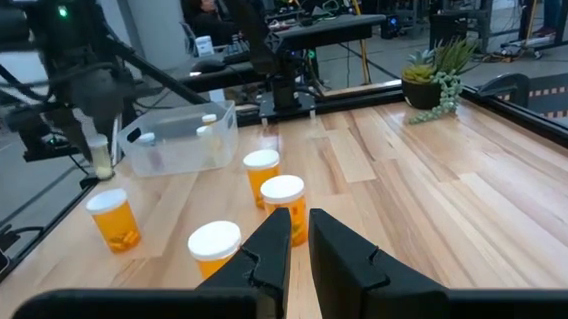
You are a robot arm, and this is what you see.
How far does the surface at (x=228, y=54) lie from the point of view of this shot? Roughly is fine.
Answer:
1202mm.
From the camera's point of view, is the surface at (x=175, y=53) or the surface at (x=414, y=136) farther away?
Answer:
The surface at (x=175, y=53).
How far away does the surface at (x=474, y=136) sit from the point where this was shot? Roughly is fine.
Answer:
528mm.
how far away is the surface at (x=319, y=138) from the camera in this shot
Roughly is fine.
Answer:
618mm.
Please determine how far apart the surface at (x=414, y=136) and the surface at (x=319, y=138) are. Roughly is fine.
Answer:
166mm.
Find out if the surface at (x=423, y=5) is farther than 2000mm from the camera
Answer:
Yes.
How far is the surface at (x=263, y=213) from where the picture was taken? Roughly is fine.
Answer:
422mm.
